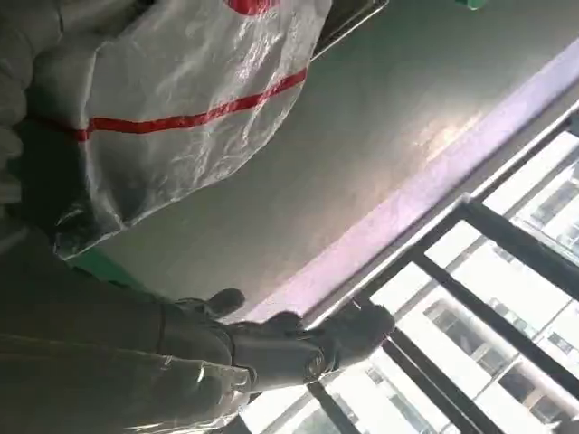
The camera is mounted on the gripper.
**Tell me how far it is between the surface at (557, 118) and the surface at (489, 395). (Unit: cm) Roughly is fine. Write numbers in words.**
two hundred eight centimetres

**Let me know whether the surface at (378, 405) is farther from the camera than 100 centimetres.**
yes

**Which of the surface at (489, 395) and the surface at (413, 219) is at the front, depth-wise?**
the surface at (489, 395)

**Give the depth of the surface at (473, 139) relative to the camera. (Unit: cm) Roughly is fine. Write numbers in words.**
two hundred fifty-five centimetres

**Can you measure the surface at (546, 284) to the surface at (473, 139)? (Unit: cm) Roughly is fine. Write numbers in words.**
one hundred six centimetres

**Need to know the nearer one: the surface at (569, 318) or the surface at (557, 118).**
the surface at (569, 318)

